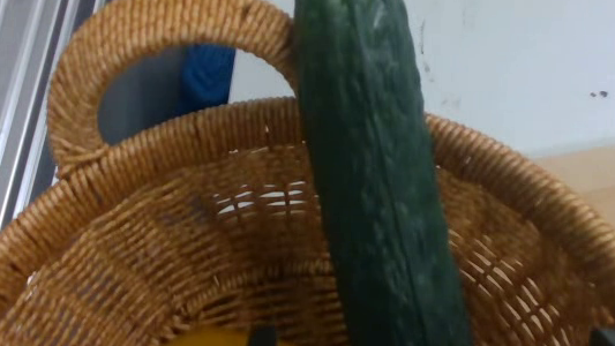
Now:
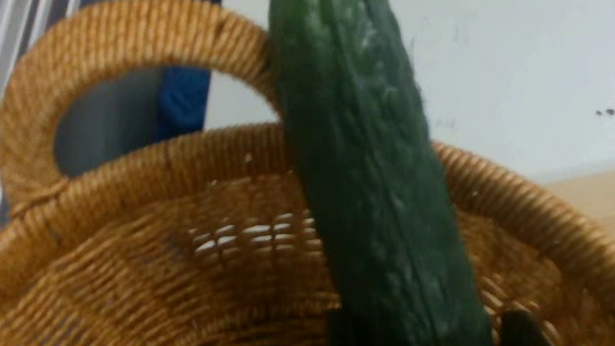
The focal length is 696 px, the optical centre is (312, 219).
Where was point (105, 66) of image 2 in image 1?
[146, 43]
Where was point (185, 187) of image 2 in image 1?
[210, 154]
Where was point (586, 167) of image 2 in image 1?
[579, 145]
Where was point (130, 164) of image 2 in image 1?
[164, 132]
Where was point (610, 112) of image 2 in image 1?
[604, 94]
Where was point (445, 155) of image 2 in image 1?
[441, 126]
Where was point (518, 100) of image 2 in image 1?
[518, 82]
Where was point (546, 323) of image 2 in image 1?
[528, 280]
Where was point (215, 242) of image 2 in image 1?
[234, 207]
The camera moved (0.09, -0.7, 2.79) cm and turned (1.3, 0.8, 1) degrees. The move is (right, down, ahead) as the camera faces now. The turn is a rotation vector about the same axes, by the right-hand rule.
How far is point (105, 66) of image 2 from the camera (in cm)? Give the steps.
Match in image 1: (146, 43)
Lens distortion: small
Without the rotation = (146, 43) rotated by (-1.3, -0.8, -1) degrees = (134, 62)
Disparity in x = 134 - 105 = 29 px
Pixels from centre = 134 - 312 = -178 px
Depth = (focal length * move right - pixels from centre * move ahead) / disparity = (696 * 0.09 - (-178) * 2.79) / 29 = (62.64 - (-496.62)) / 29 = 559.26 / 29 = 19.3 cm
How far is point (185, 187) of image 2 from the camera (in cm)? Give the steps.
Match in image 1: (210, 154)
Lens distortion: small
Without the rotation = (210, 154) rotated by (-1.3, -0.8, -1) degrees = (199, 172)
Disparity in y = 172 - 187 = -15 px
Pixels from centre = 172 - 219 = -47 px
Depth = (focal length * move down - pixels from centre * move ahead) / disparity = (696 * (-0.7) - (-47) * 2.79) / (-15) = (-487.2 - (-131.13)) / (-15) = -356.07 / (-15) = 23.7 cm
